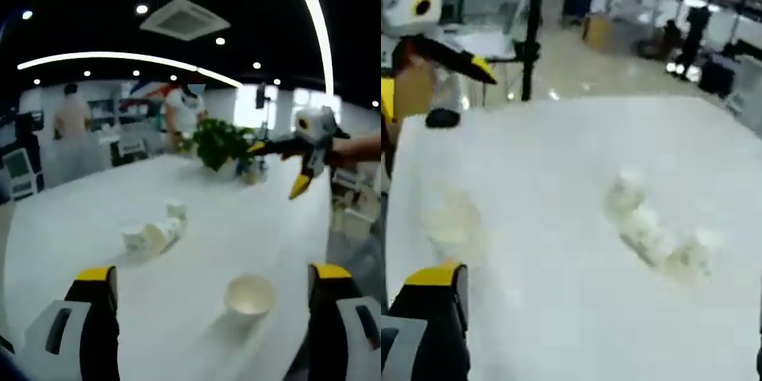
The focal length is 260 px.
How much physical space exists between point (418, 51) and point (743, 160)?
0.846 m

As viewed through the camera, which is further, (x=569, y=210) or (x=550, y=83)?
(x=550, y=83)

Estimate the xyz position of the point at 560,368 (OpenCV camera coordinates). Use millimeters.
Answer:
(-21, 207, 247)

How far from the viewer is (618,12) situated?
441.4 centimetres

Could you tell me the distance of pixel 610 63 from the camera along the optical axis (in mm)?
4183

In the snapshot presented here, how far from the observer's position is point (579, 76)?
3410 millimetres

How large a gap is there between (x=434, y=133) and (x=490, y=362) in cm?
50.7

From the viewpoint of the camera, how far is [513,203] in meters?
0.432

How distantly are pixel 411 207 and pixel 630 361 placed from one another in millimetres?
401

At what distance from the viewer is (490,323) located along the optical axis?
276 mm

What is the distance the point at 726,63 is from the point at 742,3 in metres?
1.639

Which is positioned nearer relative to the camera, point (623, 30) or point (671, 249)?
point (671, 249)

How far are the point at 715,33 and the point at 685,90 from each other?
5.822 feet

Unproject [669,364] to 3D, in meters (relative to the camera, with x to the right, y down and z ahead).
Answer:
(0.109, 0.225, 0.252)

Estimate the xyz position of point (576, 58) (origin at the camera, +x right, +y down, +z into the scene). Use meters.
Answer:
(0.030, -2.311, 4.115)

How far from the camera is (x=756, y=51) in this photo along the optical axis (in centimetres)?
315.5

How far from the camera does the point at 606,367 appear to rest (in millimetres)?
252

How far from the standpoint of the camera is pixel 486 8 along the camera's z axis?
4.260m

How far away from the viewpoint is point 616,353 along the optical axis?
0.265m

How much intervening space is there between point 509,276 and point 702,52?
5133 millimetres

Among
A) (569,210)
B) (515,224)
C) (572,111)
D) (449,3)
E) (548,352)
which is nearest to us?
(548,352)

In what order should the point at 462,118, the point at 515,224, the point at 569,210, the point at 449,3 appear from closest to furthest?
the point at 515,224 → the point at 569,210 → the point at 462,118 → the point at 449,3

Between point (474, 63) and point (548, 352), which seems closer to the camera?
point (548, 352)
